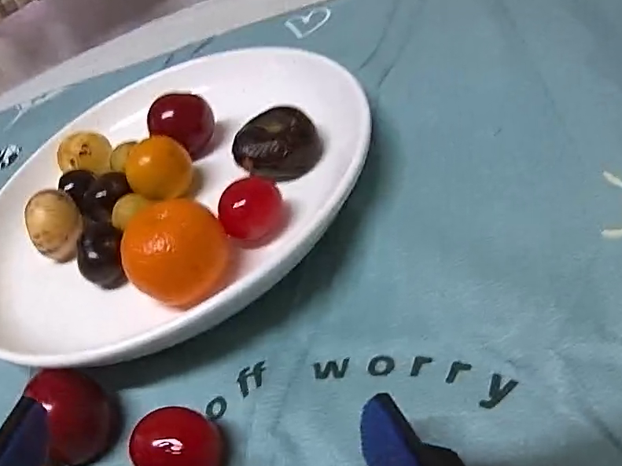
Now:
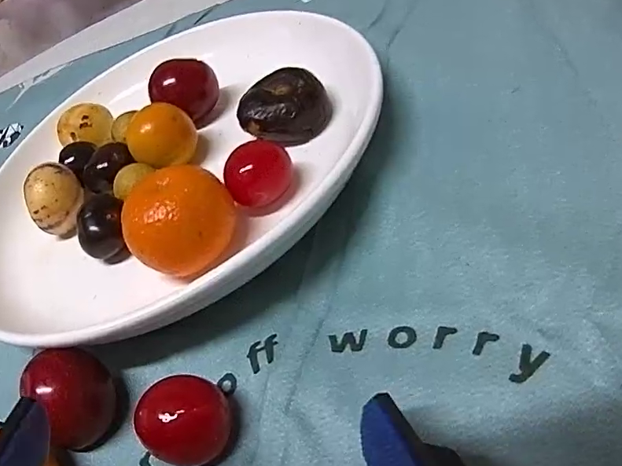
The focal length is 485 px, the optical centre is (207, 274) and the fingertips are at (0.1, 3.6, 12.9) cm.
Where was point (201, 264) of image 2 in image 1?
[195, 294]
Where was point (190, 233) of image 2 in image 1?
[186, 264]
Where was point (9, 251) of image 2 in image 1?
[9, 273]
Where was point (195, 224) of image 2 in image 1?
[191, 256]
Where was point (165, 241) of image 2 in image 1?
[162, 271]
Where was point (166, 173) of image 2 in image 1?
[164, 206]
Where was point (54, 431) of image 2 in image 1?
[52, 441]
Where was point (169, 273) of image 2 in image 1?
[165, 302]
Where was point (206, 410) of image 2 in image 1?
[196, 434]
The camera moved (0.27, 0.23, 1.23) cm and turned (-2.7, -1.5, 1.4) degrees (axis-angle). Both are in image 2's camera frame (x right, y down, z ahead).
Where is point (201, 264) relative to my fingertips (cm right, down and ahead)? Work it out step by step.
Same point in image 1: (195, 294)
Lens distortion: small
Without the rotation = (195, 294) rotated by (2.7, 1.5, -1.4) degrees = (208, 271)
Shift in x = 208 - 201 = 7 px, too small to triangulate
Depth by eye ≈ 19.0 cm
Right of the camera = (x - centre x) × depth / focal length = (201 - 207) × 19.0 / 485 = -0.2 cm
Down from the camera = (y - centre y) × depth / focal length = (264 - 274) × 19.0 / 485 = -0.4 cm
From the fingertips = (right, down, depth) - fingertips = (-0.2, -0.4, 19.0) - (0.1, 3.6, 12.9) = (-0.3, -4.0, 6.1) cm
Between the fingers? no
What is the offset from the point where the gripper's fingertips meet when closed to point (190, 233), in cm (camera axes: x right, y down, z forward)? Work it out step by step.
Same point in image 1: (186, 264)
Lens distortion: small
Without the rotation = (186, 264) rotated by (2.7, 1.5, -1.4) degrees = (198, 241)
Shift in x = 198 - 190 = 8 px, too small to triangulate
Depth by eye ≈ 18.1 cm
Right of the camera = (x - centre x) × depth / focal length = (190 - 207) × 18.1 / 485 = -0.6 cm
Down from the camera = (y - centre y) × depth / focal length = (233 - 274) × 18.1 / 485 = -1.5 cm
From the fingertips = (right, down, depth) - fingertips = (-0.6, -1.5, 18.1) - (0.1, 3.6, 12.9) = (-0.7, -5.1, 5.2) cm
Between the fingers? no
